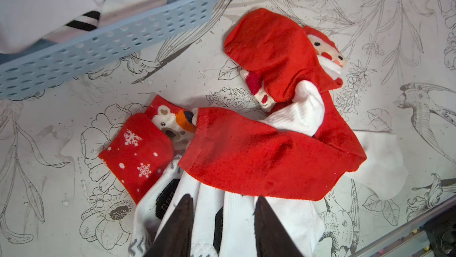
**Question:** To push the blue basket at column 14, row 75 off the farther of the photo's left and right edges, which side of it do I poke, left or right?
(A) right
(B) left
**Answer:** B

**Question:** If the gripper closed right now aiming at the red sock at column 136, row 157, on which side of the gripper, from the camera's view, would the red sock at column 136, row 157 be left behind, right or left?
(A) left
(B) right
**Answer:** A

